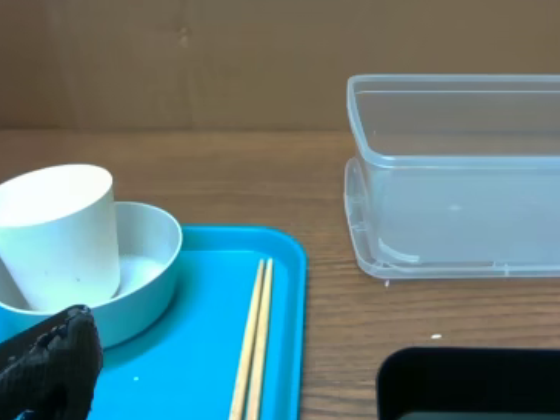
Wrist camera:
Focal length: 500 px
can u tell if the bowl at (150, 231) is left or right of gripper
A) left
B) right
A)
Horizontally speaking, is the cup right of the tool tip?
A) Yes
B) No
B)
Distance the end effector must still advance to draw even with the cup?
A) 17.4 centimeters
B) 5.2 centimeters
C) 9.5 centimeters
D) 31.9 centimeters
A)
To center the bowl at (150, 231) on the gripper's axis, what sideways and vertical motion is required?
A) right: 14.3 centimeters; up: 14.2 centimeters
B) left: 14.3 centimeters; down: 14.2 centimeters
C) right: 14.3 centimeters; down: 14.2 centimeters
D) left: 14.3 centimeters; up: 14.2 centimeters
B)
